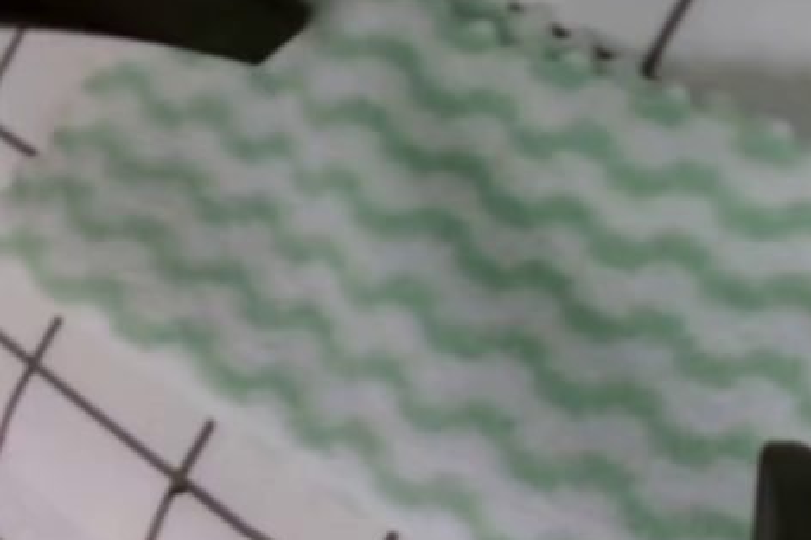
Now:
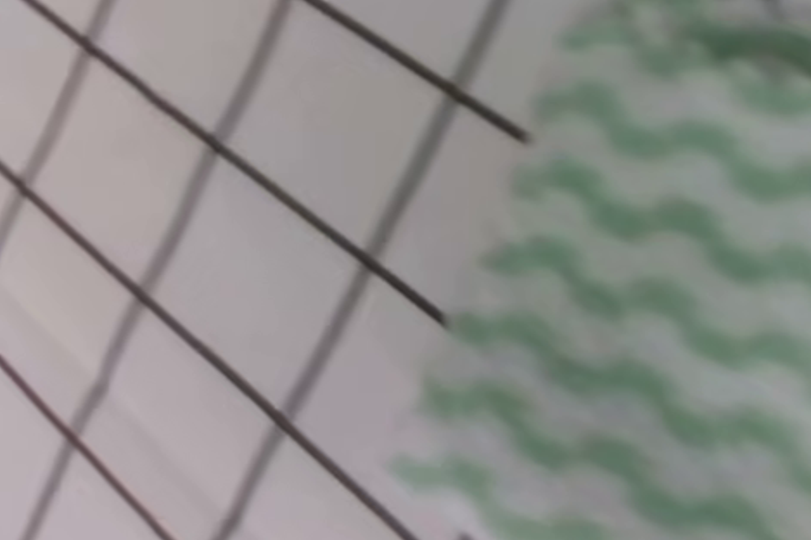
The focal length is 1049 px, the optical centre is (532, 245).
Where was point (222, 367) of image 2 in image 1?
out of view
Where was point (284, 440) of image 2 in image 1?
out of view
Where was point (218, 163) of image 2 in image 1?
out of view
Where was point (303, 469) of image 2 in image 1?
out of view
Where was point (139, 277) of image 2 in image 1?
out of view
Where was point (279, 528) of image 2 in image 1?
out of view
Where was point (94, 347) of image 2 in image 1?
out of view
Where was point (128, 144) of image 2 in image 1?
out of view
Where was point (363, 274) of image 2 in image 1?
out of view
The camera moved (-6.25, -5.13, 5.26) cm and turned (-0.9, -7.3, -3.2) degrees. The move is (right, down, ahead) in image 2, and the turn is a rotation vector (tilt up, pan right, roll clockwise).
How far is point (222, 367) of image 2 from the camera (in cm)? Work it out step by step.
In image 1: out of view, so can't triangulate
Depth ≈ 23.4 cm
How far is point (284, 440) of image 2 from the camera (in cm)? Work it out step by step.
In image 1: out of view, so can't triangulate
Depth ≈ 22.6 cm
